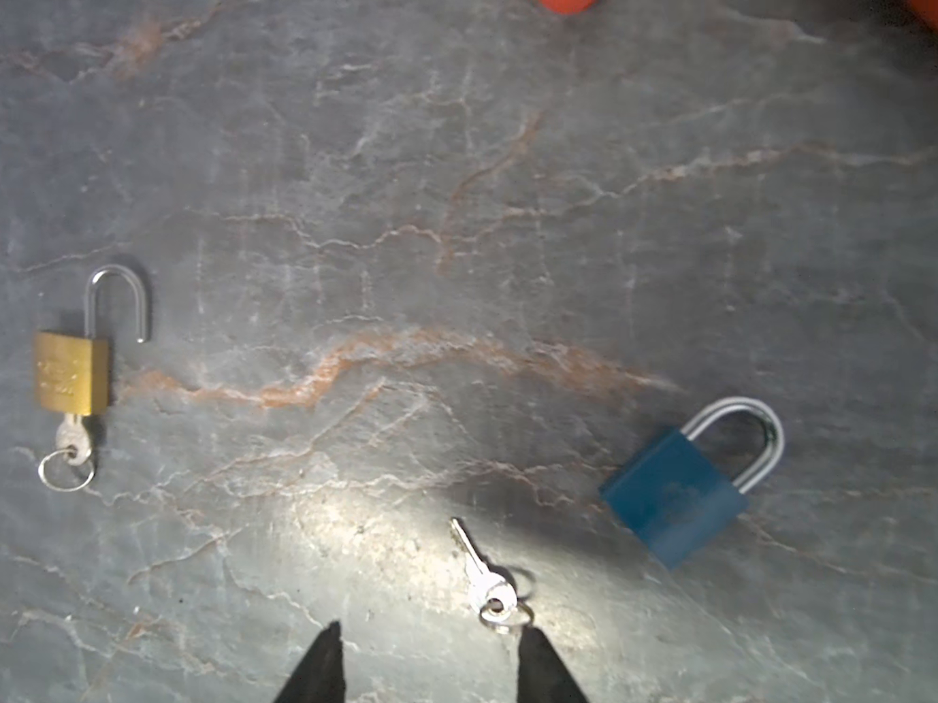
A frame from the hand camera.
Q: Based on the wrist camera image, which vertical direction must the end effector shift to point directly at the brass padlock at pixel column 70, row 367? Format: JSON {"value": "up"}
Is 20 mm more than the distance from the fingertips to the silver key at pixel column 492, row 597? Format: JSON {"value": false}
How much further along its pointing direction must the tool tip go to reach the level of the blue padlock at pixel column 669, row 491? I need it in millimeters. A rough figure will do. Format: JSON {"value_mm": 27}
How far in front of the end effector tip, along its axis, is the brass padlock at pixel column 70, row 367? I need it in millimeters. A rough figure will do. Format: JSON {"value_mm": 78}
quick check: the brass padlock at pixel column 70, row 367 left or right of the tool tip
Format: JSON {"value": "left"}
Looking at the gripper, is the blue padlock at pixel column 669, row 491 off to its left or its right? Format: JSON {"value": "right"}
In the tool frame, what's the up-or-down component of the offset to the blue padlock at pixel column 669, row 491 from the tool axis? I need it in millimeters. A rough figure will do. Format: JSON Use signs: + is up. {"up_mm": 17}
